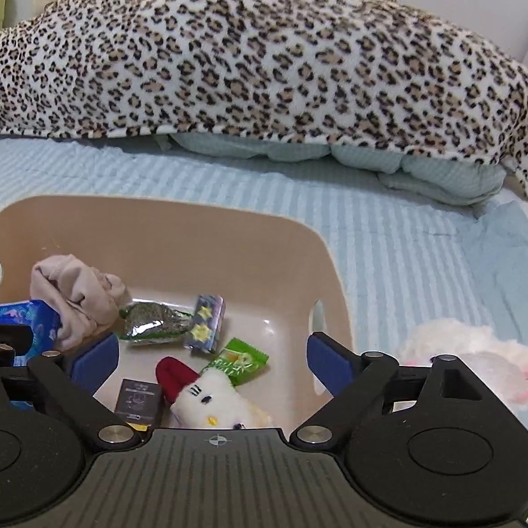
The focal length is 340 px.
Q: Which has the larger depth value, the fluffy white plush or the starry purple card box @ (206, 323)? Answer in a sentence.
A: The starry purple card box is the more distant one.
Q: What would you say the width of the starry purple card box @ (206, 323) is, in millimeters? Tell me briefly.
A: About 27mm, judging by the image.
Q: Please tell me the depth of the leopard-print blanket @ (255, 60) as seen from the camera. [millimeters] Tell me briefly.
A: 457mm.
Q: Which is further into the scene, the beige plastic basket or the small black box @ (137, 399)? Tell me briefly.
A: the beige plastic basket
